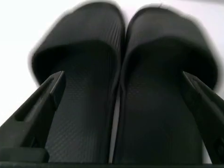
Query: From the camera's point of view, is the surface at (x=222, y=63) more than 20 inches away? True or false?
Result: False.
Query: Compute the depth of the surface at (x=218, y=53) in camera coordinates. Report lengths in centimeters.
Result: 19.7 centimeters.
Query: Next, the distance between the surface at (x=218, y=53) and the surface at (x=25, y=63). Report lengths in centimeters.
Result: 27.4 centimeters.
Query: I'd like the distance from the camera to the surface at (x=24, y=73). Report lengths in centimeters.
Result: 22.3 centimeters.
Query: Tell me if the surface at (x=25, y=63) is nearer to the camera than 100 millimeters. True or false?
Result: False.
